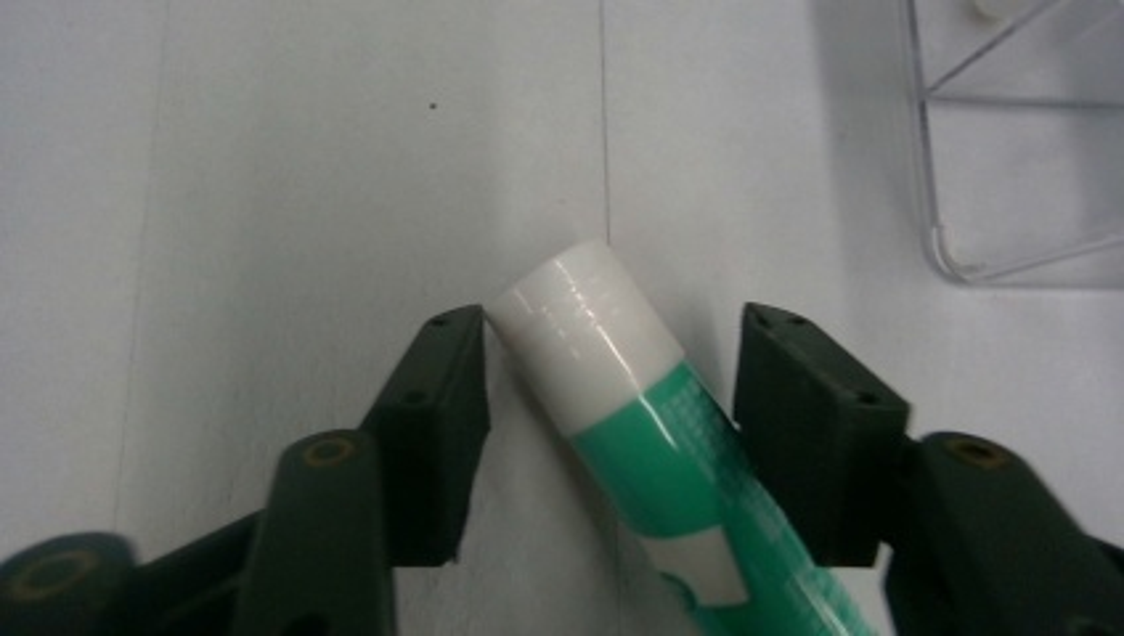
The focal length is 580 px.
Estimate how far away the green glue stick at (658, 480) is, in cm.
9.7
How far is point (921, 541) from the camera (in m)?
0.061
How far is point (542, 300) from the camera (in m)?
0.093
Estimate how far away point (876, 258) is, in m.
0.123
